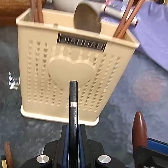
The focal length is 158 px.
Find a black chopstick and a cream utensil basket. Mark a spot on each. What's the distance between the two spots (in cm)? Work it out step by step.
Black chopstick: pixel (73, 105), depth: about 12.2 cm
Cream utensil basket: pixel (75, 72), depth: about 19.0 cm
Gap across the image: about 3.3 cm
Depth gap = 19.0 - 12.2 = 6.8 cm
Straight-line distance = sqrt(gap across the image^2 + depth gap^2) = sqrt(3.3^2 + 6.8^2) = 7.6 cm
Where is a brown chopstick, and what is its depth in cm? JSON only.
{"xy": [8, 152], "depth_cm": 19.1}
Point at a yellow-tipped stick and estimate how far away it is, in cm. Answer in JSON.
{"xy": [3, 166], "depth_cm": 17.2}
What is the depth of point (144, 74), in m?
0.455
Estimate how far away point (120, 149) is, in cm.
23.9
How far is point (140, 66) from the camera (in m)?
0.490
